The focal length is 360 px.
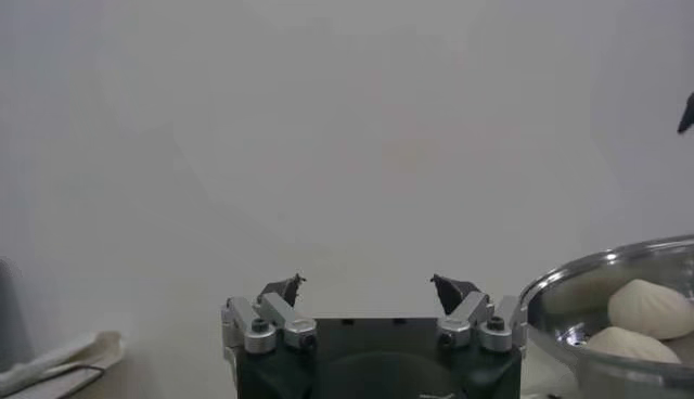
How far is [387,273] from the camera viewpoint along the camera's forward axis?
0.628 metres

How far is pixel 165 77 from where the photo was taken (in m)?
0.629

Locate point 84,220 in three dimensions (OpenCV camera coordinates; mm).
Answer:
(-481, 36, 641)

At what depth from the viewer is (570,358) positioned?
278mm

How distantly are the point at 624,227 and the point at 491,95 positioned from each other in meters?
0.322

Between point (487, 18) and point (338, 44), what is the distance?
25.8 centimetres

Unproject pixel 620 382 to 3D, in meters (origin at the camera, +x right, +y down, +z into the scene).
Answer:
(0.190, 0.126, 0.247)

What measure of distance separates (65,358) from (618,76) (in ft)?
3.413

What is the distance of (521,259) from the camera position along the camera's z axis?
61.9cm

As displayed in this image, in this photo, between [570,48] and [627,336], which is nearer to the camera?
[627,336]

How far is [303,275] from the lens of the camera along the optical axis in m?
0.633

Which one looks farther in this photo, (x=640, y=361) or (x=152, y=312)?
(x=152, y=312)

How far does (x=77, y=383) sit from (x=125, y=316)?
127 millimetres

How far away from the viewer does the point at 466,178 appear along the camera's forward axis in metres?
0.617

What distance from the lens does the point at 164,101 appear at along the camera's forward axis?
63.1cm

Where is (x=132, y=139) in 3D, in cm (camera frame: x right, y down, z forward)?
(-38.7, -11.0, 63.5)

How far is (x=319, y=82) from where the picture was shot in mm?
621

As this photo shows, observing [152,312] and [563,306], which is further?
[152,312]

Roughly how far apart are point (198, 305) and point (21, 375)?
0.905 feet

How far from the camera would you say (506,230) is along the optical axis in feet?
2.027

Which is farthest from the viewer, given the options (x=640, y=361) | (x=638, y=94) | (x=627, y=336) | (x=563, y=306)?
(x=638, y=94)

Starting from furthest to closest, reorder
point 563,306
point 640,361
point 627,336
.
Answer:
point 563,306 → point 627,336 → point 640,361

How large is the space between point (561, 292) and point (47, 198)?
84.0 centimetres
